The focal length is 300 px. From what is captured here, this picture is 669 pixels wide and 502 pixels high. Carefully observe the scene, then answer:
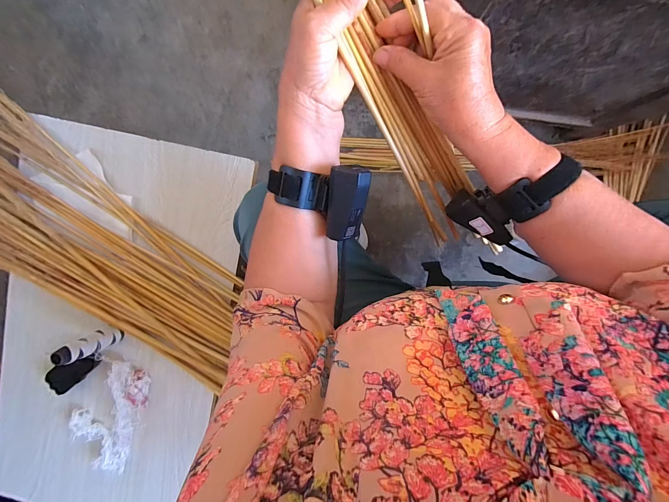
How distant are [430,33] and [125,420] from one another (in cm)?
77.2

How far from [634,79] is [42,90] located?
1467 millimetres

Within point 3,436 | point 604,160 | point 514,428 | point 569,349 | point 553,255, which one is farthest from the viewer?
point 604,160

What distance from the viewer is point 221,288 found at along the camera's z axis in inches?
21.99

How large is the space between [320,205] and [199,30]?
869mm

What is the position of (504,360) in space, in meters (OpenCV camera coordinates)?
(0.117, 0.076, 0.207)

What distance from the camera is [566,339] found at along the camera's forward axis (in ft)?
0.646

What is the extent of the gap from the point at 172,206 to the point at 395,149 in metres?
0.439

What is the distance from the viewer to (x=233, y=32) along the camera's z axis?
0.829 m

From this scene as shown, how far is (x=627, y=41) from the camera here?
0.427m

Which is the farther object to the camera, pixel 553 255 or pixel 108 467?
pixel 108 467

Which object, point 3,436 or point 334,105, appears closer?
point 334,105

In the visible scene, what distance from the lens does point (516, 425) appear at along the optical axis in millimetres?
169

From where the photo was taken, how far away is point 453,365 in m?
0.232

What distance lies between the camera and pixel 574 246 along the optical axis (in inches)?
10.45

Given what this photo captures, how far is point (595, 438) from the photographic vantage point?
0.490ft

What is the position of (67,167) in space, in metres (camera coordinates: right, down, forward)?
(-0.496, -0.155, 0.559)

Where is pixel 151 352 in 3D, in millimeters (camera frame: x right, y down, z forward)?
(-355, 197, 583)

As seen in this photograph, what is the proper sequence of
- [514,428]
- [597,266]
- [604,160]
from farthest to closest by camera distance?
[604,160], [597,266], [514,428]

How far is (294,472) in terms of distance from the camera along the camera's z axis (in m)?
0.179

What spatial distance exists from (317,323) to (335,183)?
5.73 inches

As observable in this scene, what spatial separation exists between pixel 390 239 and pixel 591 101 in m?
0.511

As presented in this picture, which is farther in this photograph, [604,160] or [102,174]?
[604,160]
